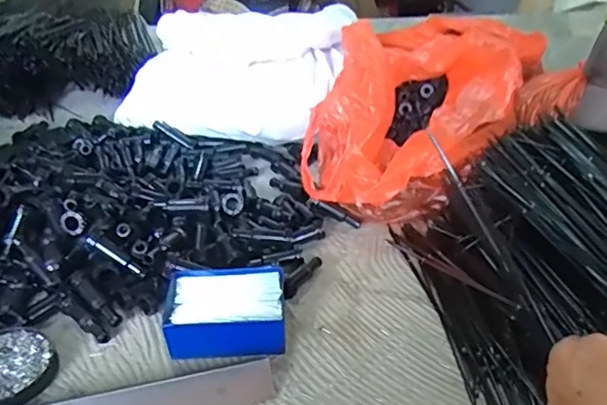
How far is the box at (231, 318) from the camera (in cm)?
51.0
